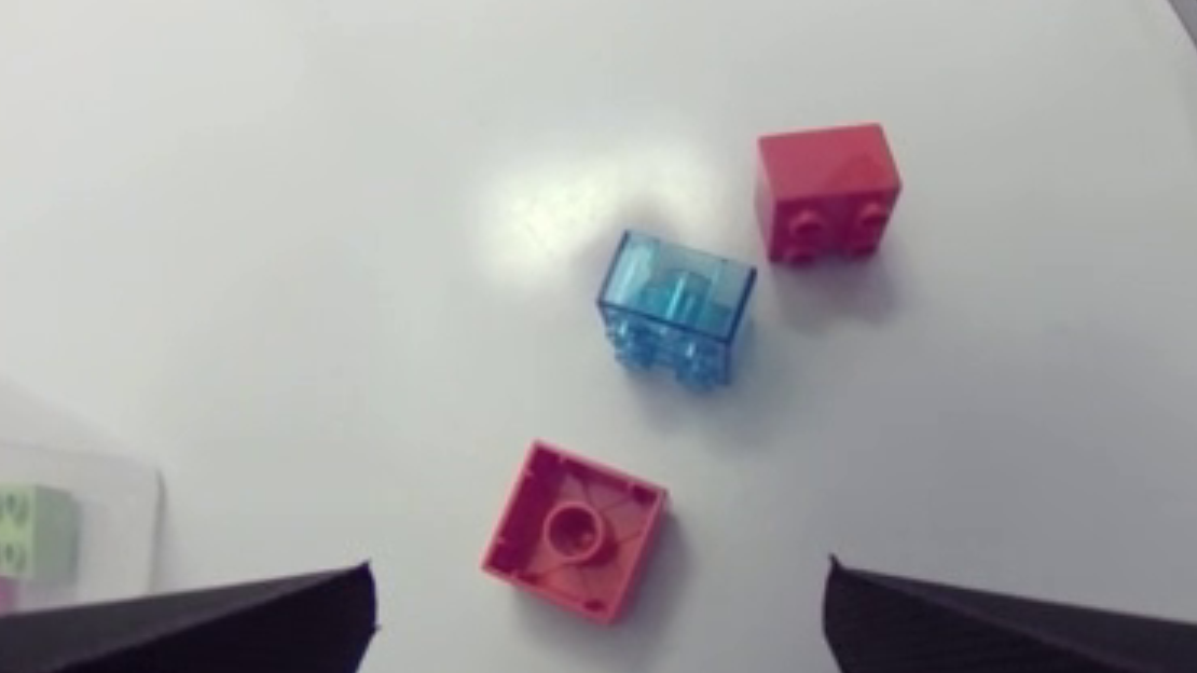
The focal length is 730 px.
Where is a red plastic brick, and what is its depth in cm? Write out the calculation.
Position in the image: (574, 535)
Edges: (547, 600), (603, 466)
Size in the image = sqrt((603 - 547)^2 + (600 - 466)^2) = 145 px
Actual size ≈ 3.4 cm
Depth = focal length * actual size / size in the image = 730 * 3.4 / 145 = 17.1 cm
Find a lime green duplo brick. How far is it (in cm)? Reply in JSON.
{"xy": [27, 512], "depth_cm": 14.1}
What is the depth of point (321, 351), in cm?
20.2
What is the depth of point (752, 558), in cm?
17.0
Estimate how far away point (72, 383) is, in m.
0.218
